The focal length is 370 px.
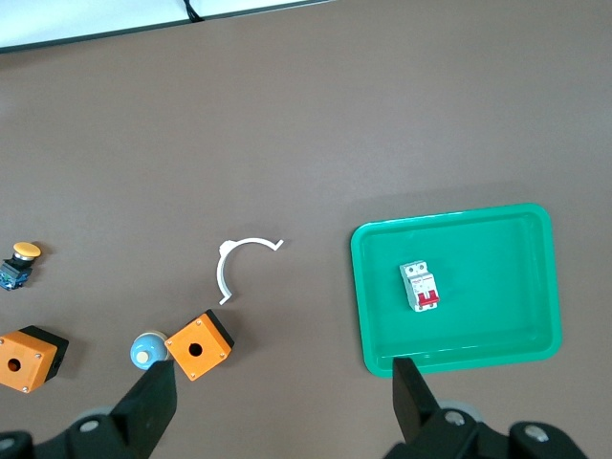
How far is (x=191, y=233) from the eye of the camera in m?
0.647

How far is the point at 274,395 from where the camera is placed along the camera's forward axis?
657 millimetres

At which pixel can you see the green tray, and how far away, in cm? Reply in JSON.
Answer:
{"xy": [449, 358], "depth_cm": 63.1}

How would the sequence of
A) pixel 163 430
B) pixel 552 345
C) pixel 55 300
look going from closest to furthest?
pixel 163 430
pixel 552 345
pixel 55 300

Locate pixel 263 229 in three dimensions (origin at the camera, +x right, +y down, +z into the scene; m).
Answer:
(-0.078, -0.002, 0.644)

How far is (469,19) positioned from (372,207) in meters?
0.357

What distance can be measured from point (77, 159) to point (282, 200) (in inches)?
14.52

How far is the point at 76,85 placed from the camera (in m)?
0.641

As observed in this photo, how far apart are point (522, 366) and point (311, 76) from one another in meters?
0.626

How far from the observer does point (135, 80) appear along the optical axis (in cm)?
63.8

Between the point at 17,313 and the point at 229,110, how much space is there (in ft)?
1.728

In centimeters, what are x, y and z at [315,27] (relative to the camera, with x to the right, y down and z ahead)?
(1.2, -34.8, 62.7)

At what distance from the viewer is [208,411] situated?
66.1cm

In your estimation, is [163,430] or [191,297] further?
[191,297]

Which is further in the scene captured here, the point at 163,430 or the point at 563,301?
the point at 563,301

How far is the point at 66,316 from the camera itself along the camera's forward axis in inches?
25.95

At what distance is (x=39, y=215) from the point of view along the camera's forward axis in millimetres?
652

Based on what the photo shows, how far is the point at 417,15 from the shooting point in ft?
2.041
